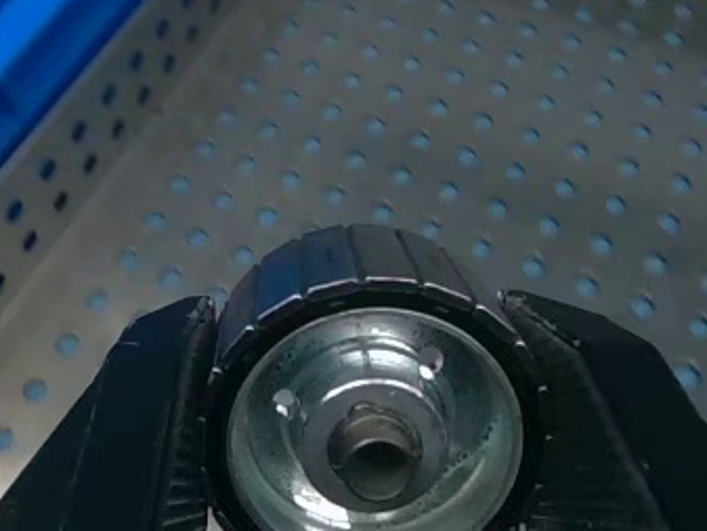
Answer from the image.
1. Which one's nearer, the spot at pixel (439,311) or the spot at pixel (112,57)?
spot at pixel (439,311)
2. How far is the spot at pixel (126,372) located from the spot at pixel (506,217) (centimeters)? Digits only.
20.9
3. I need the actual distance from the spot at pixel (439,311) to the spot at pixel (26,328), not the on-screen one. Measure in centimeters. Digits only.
19.5
